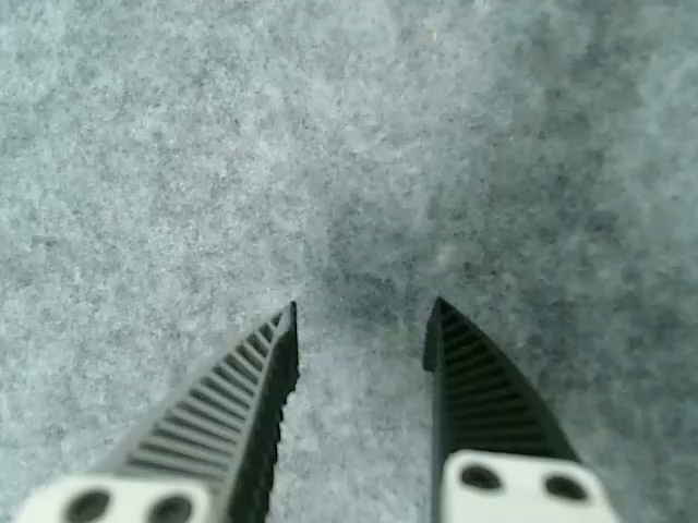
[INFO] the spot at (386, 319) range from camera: 12 centimetres
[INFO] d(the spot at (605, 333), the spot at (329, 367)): 6 centimetres
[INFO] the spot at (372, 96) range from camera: 12 centimetres
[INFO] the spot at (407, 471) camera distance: 12 centimetres
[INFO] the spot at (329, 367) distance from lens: 12 centimetres
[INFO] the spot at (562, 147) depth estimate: 11 centimetres
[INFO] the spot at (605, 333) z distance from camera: 11 centimetres
